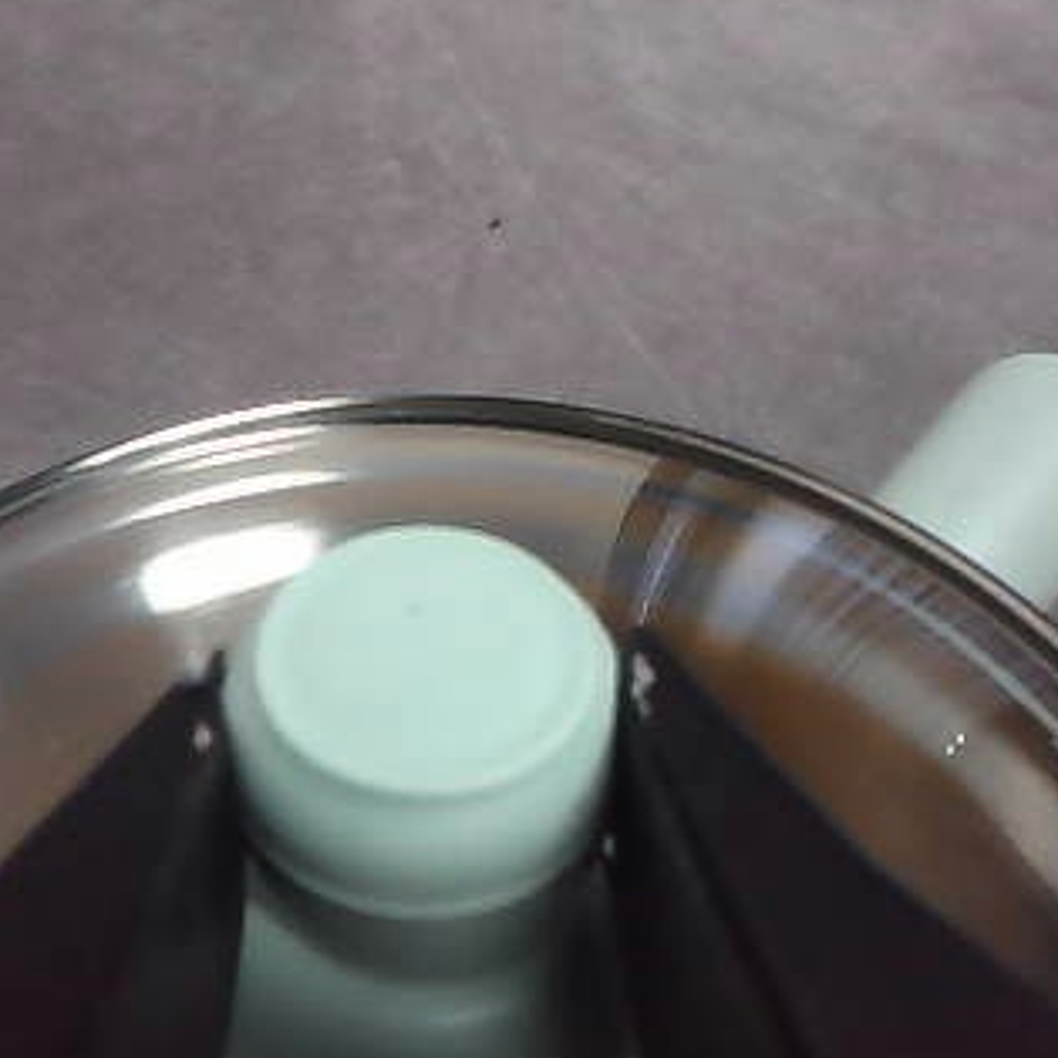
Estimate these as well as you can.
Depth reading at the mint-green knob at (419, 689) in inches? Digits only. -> 4.0
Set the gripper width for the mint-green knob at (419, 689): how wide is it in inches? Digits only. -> 1.0
